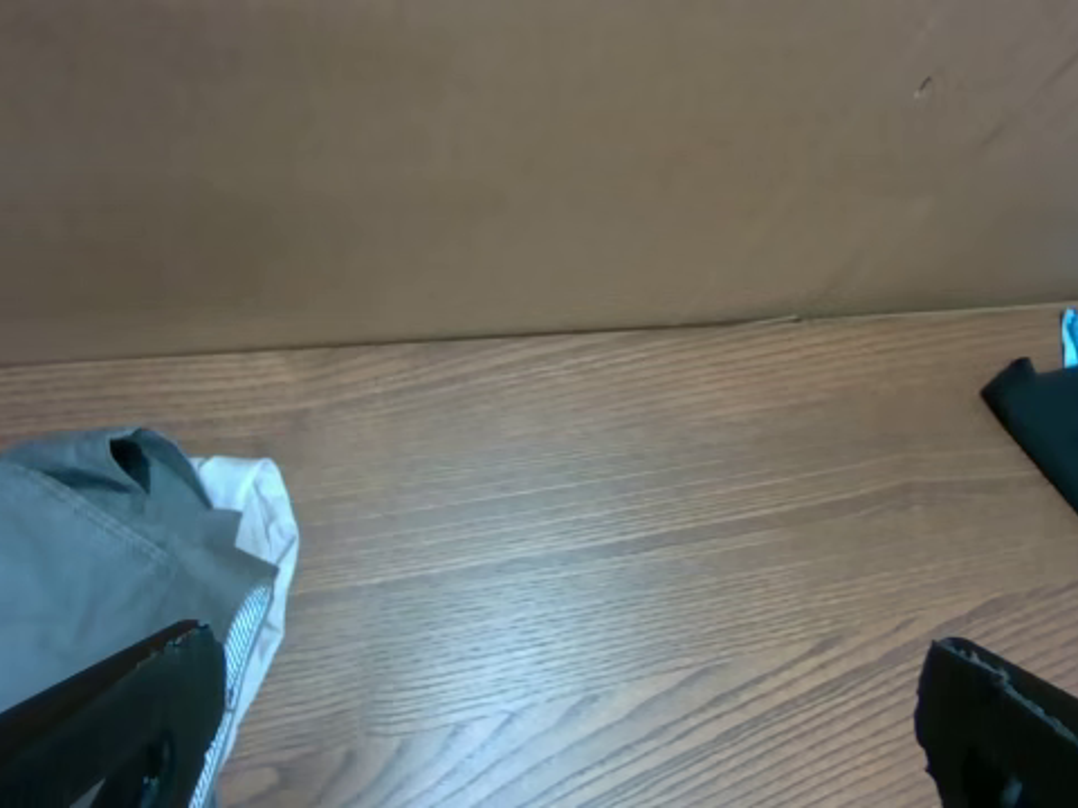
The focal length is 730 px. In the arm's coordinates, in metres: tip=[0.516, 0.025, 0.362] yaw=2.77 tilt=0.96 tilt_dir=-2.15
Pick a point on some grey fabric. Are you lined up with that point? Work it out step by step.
Grey fabric: at (50, 548)
Spot straight below the gripper: (380, 750)
Offset right in the picture ≈ -0.159 m
Offset up in the picture ≈ 0.074 m
Picture right, in the arm's axes = (cos(yaw), sin(yaw)) = (cos(2.77), sin(2.77)) = (-0.932, 0.363)
Picture up, in the arm's axes = (-sin(yaw), cos(yaw)) = (-0.363, -0.932)
Move = offset right × picture right + offset up × picture up = -0.159 × (-0.932, 0.363) + 0.074 × (-0.363, -0.932) = (0.121, -0.127) m
New position = tip + move = (0.516, 0.025) + (0.121, -0.127) = (0.637, -0.102) m
Length of the move = √(0.121² + (-0.127)²) = 0.175 m
Lined up (within 0.02 m)? 0.175 ≥ 0.02, so no
